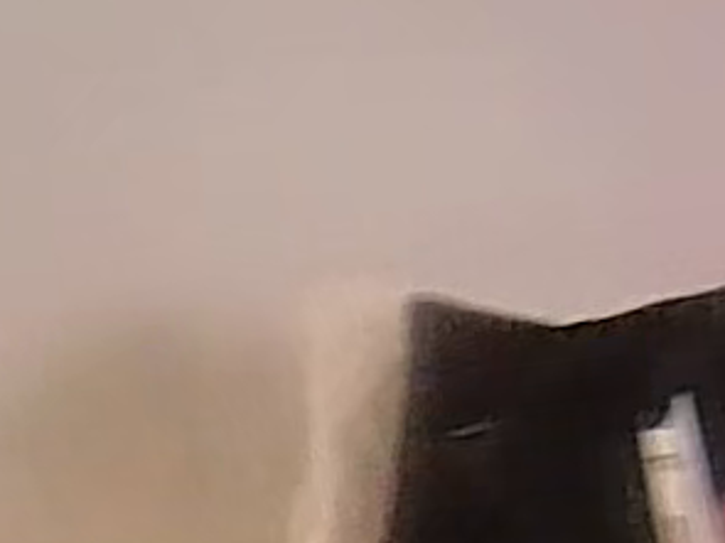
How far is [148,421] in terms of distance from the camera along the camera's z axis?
0.537 meters

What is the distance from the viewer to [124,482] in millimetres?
538

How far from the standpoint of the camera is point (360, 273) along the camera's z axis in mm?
542

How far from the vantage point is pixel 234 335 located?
537 mm

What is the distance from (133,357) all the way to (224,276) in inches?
1.75

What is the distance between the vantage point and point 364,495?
1.154 ft

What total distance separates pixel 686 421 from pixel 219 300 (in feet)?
0.721

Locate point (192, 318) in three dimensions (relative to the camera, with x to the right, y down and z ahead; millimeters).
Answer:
(-62, 17, 532)

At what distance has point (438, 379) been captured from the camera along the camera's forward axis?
0.358 m

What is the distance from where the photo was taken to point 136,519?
21.33 inches

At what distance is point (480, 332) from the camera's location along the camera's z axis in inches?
14.29

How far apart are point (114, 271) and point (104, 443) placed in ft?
0.215

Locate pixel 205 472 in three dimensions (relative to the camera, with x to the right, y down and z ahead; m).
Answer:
(-0.060, 0.076, 0.546)

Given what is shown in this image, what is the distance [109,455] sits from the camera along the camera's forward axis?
21.02 inches

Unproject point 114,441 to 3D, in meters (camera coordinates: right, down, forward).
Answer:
(-0.092, 0.063, 0.534)
